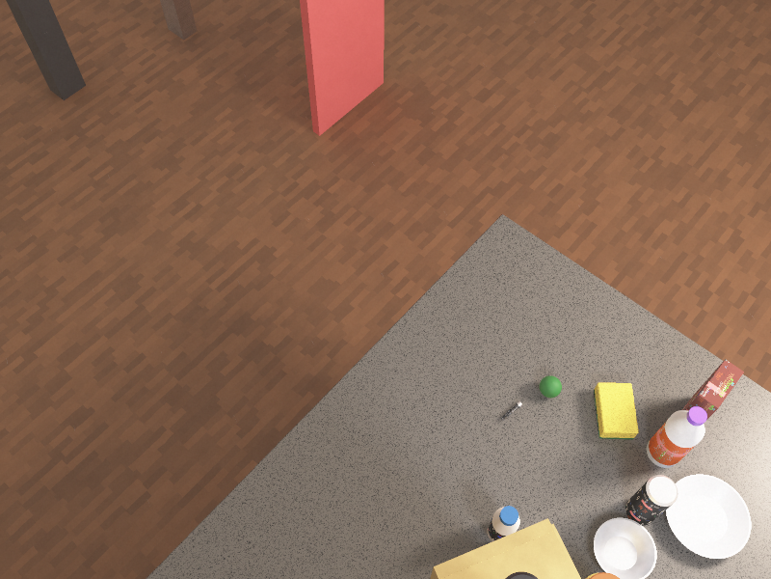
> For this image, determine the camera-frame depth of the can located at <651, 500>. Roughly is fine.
1.3 meters
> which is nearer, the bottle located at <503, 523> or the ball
the bottle
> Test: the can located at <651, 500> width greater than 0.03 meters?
yes
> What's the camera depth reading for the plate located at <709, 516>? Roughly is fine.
1.4 meters
